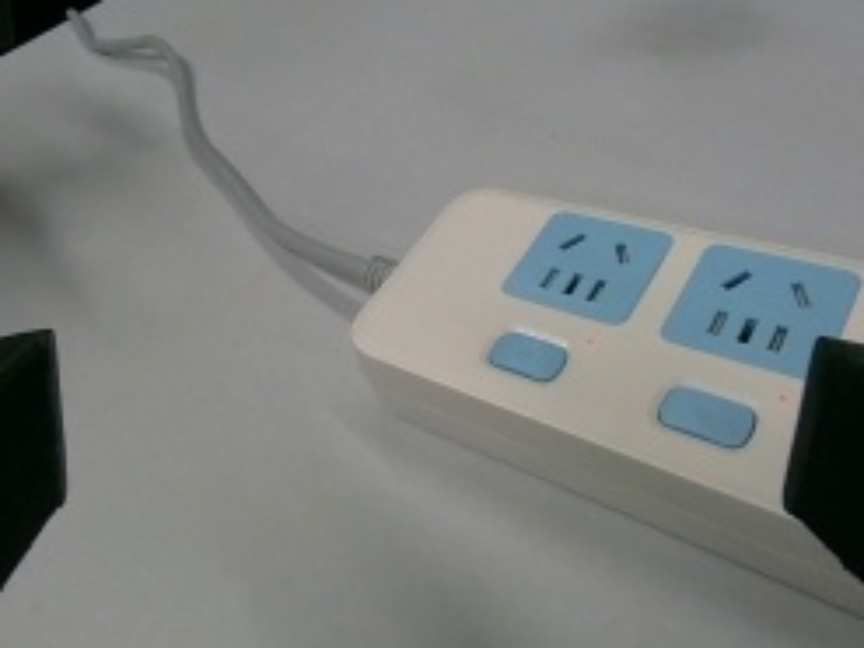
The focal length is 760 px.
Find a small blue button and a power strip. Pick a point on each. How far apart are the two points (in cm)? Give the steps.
Small blue button: pixel (704, 415), depth ≈ 15.9 cm
Power strip: pixel (585, 338), depth ≈ 18.2 cm
Gap across the image ≈ 2.3 cm
Depth gap = 18.2 − 15.9 = 2.3 cm
Total distance = √(gap across the image² + depth gap²) = √(2.3² + 2.3²) = 3.3 cm
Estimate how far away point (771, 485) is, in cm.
14.6
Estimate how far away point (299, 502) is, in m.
0.209
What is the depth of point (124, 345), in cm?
27.9
